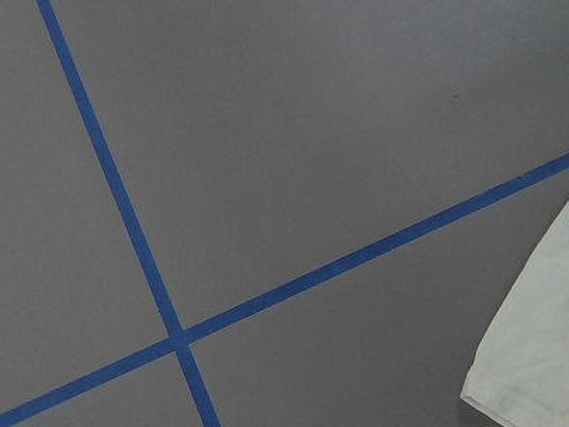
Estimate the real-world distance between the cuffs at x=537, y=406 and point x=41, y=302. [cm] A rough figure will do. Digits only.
34
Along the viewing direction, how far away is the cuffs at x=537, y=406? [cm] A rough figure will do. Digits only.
42
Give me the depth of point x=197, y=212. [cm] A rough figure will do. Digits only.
47
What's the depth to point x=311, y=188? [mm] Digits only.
474
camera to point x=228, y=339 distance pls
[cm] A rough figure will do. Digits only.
44
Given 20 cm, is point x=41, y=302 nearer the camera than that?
nope
